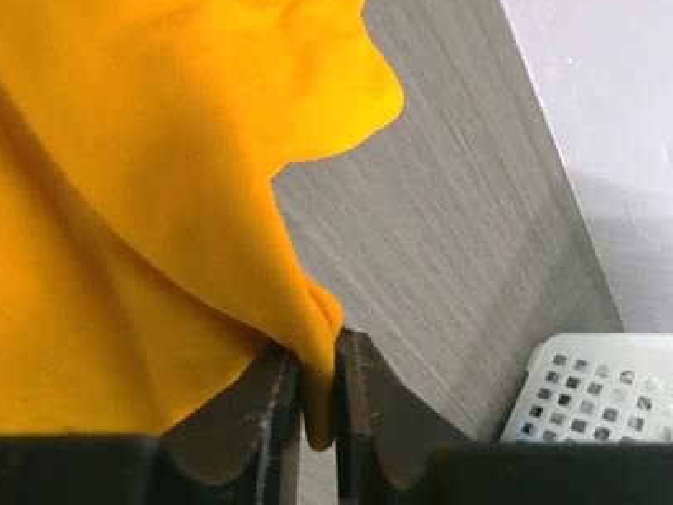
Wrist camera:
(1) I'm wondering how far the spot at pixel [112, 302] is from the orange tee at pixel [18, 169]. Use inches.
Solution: 1.7
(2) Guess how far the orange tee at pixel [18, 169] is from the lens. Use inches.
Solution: 6.5
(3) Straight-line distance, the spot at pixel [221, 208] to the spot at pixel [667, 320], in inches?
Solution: 14.5
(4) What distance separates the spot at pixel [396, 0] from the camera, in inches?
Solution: 9.6
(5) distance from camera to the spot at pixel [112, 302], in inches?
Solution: 7.0
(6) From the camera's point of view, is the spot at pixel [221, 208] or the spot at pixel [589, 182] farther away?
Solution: spot at pixel [589, 182]
